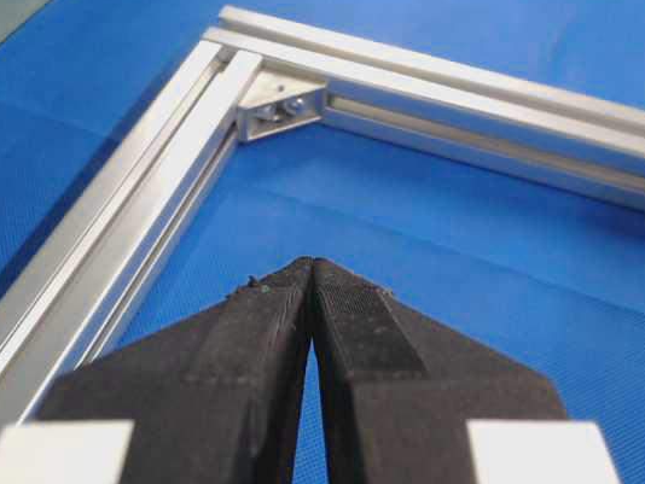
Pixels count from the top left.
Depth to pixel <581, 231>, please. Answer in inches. 12.2 in
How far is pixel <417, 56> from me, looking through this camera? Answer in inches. 13.1 in
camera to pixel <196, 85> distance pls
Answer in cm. 31.4 cm
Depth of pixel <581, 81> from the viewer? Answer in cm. 37.6 cm
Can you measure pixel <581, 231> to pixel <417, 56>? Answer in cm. 10.1 cm
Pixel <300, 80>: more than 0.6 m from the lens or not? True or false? false
